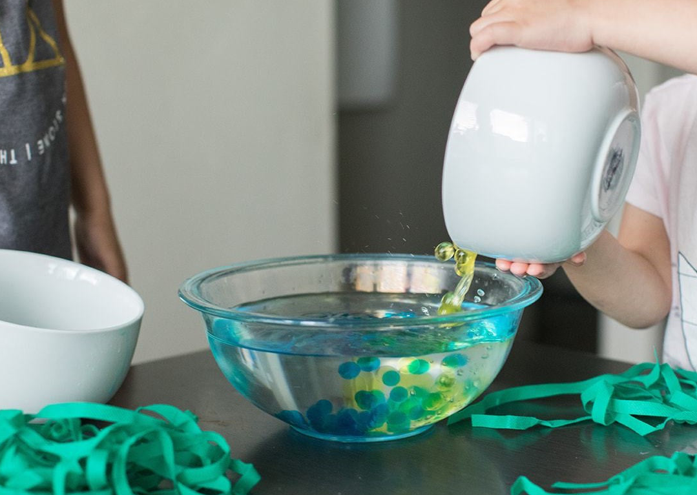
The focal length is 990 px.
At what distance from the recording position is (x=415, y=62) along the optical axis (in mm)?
2664

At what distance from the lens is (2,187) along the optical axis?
1.01m

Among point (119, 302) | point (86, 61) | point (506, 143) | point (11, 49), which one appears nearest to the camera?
point (506, 143)

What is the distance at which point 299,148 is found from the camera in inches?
82.8

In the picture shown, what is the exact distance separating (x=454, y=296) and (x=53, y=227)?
507 mm

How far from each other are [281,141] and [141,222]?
0.36m

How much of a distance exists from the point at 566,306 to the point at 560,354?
6.44 feet

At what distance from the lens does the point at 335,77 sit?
219 centimetres

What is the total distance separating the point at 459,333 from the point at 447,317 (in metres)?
0.05

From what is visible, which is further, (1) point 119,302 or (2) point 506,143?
(1) point 119,302

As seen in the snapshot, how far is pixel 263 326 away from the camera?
69 centimetres

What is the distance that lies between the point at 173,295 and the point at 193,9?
1.82 ft

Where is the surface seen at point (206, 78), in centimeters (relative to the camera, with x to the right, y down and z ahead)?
(-28, -33, 195)

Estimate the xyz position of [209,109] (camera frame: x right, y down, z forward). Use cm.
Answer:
(-27, -27, 196)

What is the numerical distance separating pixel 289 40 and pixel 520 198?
1.47m

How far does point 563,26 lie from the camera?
25.9 inches

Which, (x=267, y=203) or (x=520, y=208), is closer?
(x=520, y=208)

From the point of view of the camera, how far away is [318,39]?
2.09 meters

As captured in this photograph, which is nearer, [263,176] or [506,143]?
[506,143]

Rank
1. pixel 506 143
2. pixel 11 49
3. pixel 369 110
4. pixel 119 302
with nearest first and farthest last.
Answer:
pixel 506 143, pixel 119 302, pixel 11 49, pixel 369 110

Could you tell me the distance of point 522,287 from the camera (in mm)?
772

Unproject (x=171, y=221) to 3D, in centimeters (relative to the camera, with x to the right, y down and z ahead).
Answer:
(-35, -5, 194)

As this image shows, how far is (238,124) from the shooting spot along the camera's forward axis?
79.2 inches
